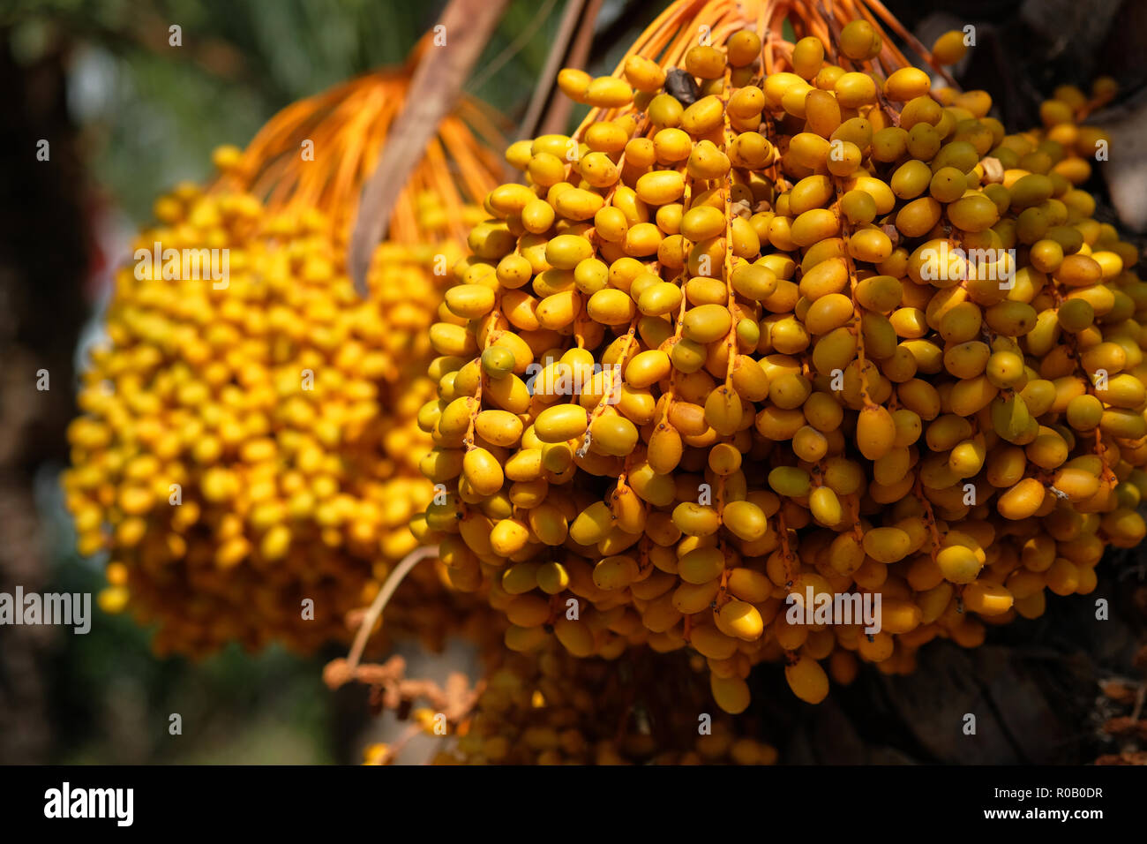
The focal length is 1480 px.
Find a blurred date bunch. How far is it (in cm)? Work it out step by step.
Location: (274, 385)
Endpoints: (191, 651), (371, 77)
Span in the image = sqrt((371 - 191)^2 + (651 - 77)^2) = 602 px
Physical span: about 41.0 cm
Distance = focal length * physical span / span in the image = 1480 * 41.0 / 602 = 100.8 cm
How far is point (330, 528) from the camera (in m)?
0.971
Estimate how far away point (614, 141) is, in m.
0.760
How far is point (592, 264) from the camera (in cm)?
73.5
